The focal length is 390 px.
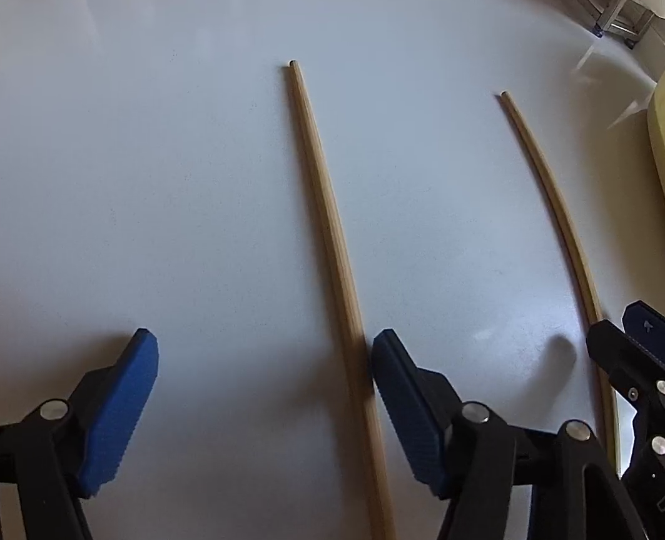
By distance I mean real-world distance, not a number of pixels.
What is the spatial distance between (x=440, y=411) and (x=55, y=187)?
16.0 cm

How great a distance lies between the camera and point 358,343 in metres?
0.127

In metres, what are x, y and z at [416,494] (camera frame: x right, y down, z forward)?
(0.033, 0.079, 0.117)

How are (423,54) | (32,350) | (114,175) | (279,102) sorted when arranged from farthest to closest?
(423,54) > (279,102) > (114,175) > (32,350)

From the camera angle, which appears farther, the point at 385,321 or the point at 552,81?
the point at 552,81

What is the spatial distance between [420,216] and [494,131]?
0.072 meters

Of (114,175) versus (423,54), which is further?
(423,54)

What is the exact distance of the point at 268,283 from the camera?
0.429 feet

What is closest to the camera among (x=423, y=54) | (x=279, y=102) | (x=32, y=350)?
(x=32, y=350)

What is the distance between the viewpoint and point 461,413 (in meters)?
0.080

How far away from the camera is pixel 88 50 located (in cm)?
15.1

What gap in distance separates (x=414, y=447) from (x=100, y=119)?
0.174 meters

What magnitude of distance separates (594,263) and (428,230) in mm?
98

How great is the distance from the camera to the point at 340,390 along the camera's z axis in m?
0.124

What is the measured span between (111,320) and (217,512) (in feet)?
0.249

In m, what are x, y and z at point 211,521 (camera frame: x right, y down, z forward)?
(-0.036, 0.085, 0.103)

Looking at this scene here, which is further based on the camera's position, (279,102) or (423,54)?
(423,54)

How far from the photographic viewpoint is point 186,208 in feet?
0.439

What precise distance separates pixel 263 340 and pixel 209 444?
0.130 feet

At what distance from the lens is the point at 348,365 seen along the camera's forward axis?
0.127 m

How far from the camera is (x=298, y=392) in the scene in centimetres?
12.2

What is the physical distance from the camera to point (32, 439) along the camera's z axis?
0.176ft

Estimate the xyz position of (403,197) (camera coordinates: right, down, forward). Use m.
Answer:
(0.029, -0.028, 0.150)
